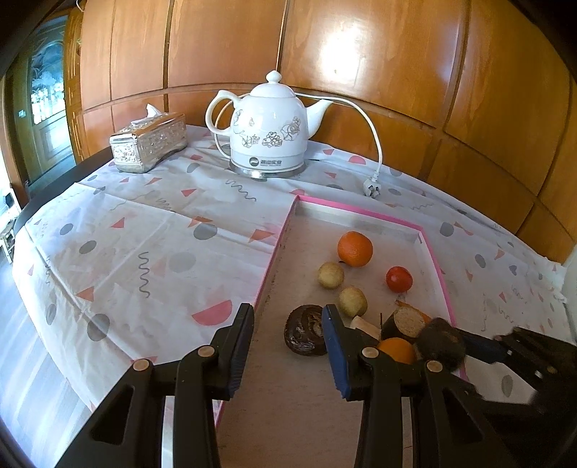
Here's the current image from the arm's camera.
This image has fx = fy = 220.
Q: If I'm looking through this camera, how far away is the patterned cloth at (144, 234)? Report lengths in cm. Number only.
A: 25
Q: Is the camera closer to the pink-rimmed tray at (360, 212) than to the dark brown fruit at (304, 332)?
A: no
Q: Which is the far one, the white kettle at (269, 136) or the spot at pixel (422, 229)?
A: white kettle at (269, 136)
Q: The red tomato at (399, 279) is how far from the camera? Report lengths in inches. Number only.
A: 8
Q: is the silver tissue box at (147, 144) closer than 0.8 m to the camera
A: yes
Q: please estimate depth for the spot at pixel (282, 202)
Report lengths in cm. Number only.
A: 32
